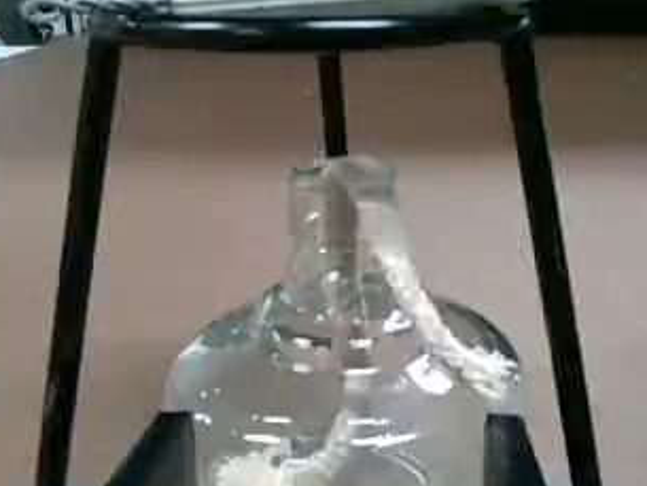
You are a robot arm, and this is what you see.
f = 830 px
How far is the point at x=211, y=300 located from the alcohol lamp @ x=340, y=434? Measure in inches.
7.3
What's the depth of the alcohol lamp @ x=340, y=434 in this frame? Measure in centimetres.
15.7
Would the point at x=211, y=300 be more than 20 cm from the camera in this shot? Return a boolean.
True
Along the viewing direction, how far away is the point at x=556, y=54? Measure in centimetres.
104.7
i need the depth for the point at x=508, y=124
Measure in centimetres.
63.7
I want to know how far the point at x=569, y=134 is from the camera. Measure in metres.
0.602
